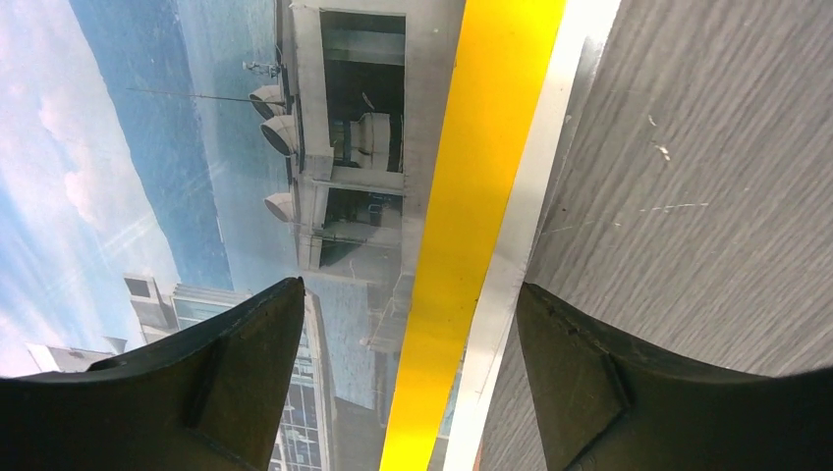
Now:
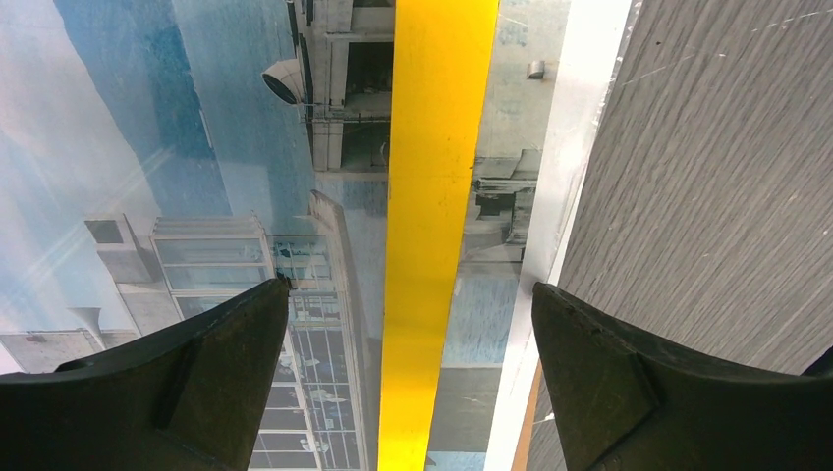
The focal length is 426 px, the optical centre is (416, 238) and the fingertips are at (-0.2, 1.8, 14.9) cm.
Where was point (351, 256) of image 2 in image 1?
[324, 333]
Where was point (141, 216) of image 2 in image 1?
[166, 281]
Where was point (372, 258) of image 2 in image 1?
[341, 337]
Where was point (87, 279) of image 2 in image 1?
[120, 318]
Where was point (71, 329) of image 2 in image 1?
[103, 351]
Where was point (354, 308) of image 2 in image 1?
[325, 372]
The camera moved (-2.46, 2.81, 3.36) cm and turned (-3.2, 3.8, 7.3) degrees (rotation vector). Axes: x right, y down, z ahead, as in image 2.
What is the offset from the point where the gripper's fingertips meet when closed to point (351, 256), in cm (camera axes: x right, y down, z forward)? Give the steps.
Same point in image 1: (324, 333)
Lens distortion: small
Corrected for the turn = (324, 333) rotated by (3.2, -3.8, -7.3) degrees = (307, 322)
Disparity in y = 322 - 256 = 66 px
Pixels from centre = 322 - 238 = 84 px
Depth = (focal length * move down - pixels from centre * move ahead) / disparity = (426 * 2.81 - 84 * 3.36) / 66 = (1197.06 - 282.24) / 66 = 914.82 / 66 = 13.9 cm
Right of the camera = (x - centre x) * depth / focal length = (351 - 416) * 13.9 / 426 = -2.1 cm
Down from the camera = (y - centre y) * depth / focal length = (256 - 238) * 13.9 / 426 = 0.6 cm
Offset = (right, down, depth) - fingertips = (-2.1, 0.6, 13.9) - (-0.2, 1.8, 14.9) = (-1.9, -1.2, -1.0) cm
Between the fingers? maybe
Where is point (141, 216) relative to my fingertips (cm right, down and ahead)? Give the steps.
Same point in image 1: (166, 281)
Lens distortion: small
Corrected for the turn = (166, 281) rotated by (3.2, -3.8, -7.3) degrees = (135, 293)
Disparity in y = 293 - 216 = 77 px
Pixels from centre = 293 - 238 = 55 px
Depth = (focal length * move down - pixels from centre * move ahead) / disparity = (426 * 2.81 - 55 * 3.36) / 77 = (1197.06 - 184.8) / 77 = 1012.26 / 77 = 13.1 cm
Right of the camera = (x - centre x) * depth / focal length = (141 - 416) * 13.1 / 426 = -8.5 cm
Down from the camera = (y - centre y) * depth / focal length = (216 - 238) * 13.1 / 426 = -0.7 cm
Offset = (right, down, depth) - fingertips = (-8.5, -0.7, 13.1) - (-0.2, 1.8, 14.9) = (-8.3, -2.5, -1.8) cm
Between the fingers? no
